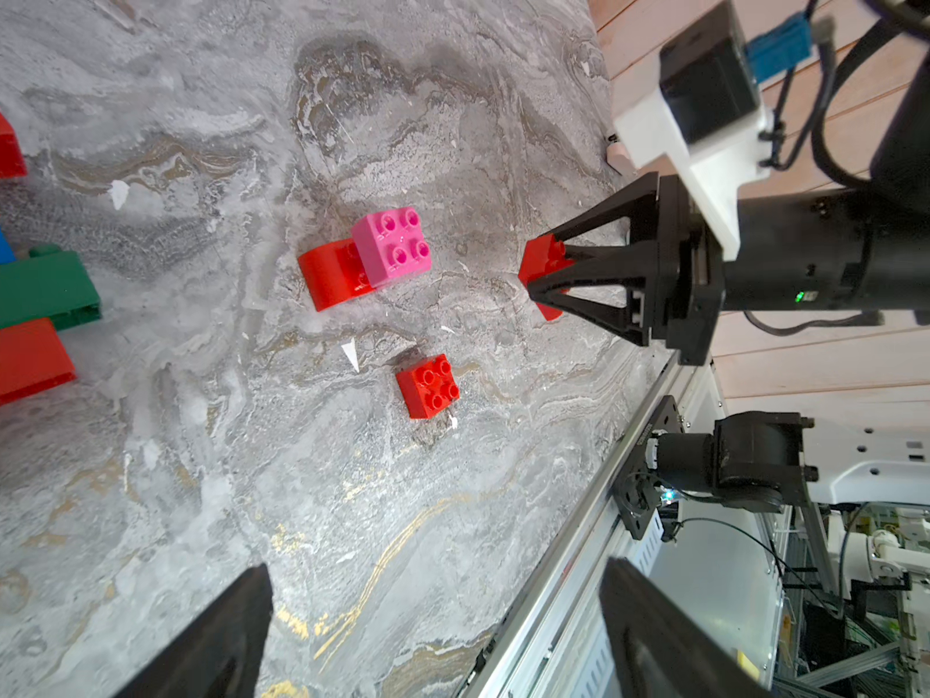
Input: How far is it from the fingertips to the loose red square brick?
Output: 0.162 m
